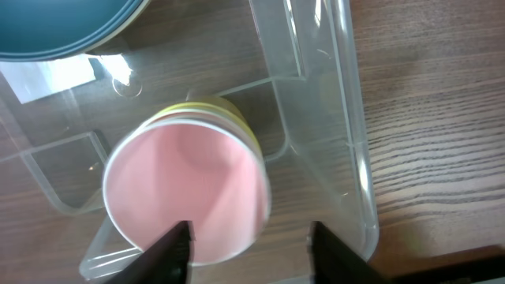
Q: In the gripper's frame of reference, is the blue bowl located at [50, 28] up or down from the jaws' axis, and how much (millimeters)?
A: It's 66 millimetres up.
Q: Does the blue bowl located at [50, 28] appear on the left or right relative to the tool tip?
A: The answer is left.
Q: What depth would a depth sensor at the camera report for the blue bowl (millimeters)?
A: About 174 millimetres.
